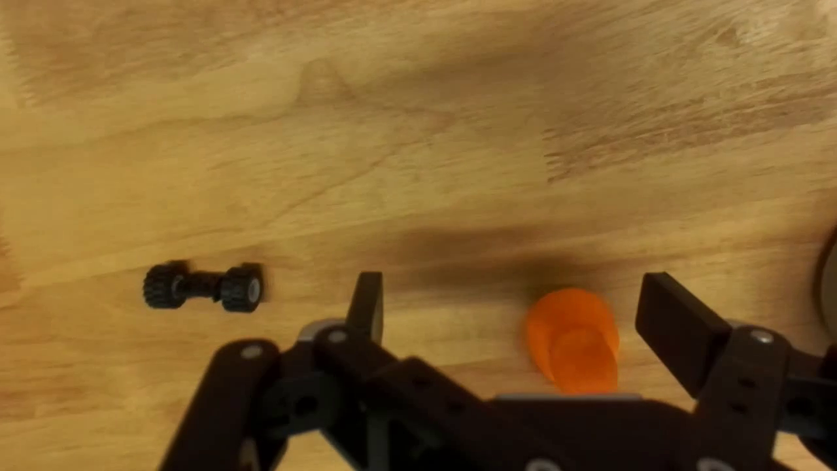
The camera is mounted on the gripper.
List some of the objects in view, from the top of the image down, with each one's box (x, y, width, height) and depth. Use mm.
black toy wheel axle: [143, 262, 121, 51]; 218 mm
orange plastic object: [526, 288, 93, 106]; 176 mm

